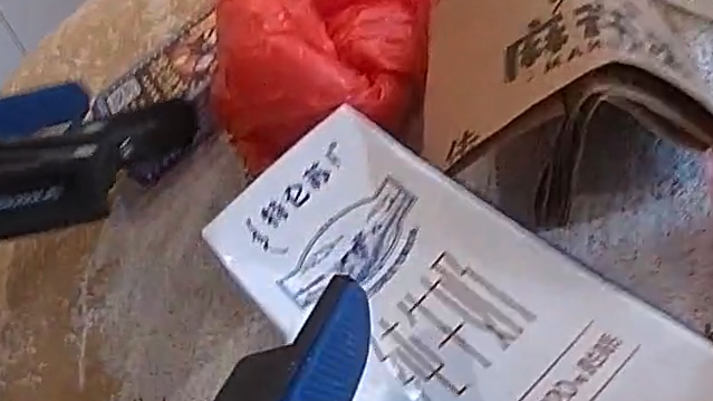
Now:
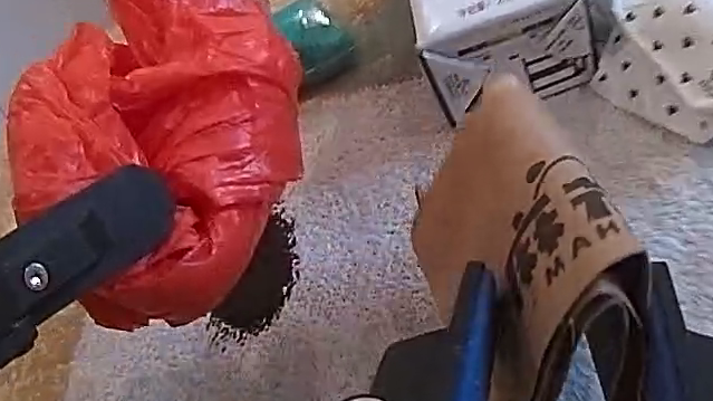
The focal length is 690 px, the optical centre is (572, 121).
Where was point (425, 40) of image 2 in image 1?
out of view
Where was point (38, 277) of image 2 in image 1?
moved
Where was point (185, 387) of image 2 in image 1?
hidden
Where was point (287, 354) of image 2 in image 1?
hidden
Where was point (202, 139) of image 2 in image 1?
moved
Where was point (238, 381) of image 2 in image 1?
hidden
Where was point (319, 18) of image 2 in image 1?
out of view
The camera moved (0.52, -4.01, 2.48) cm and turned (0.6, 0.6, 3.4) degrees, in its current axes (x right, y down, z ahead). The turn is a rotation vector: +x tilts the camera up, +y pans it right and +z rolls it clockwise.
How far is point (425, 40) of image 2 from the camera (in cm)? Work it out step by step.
Match in image 1: out of view, so can't triangulate
Estimated depth ≈ 20.4 cm
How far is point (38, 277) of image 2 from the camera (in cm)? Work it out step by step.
Match in image 1: it moved, so can't triangulate
Estimated depth ≈ 9.9 cm
